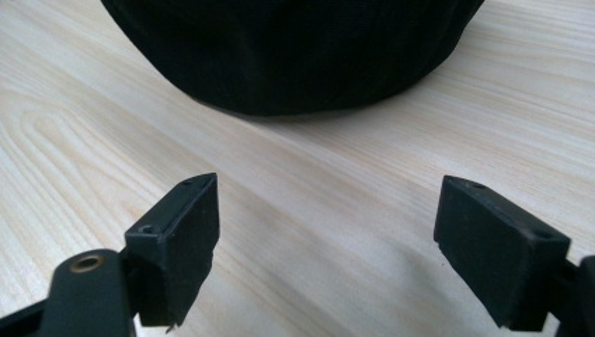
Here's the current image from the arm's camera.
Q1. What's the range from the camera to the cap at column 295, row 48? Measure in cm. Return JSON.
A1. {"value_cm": 11.9}

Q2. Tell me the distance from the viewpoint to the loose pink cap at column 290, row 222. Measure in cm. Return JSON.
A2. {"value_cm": null}

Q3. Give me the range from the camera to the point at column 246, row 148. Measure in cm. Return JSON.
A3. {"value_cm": 15.2}

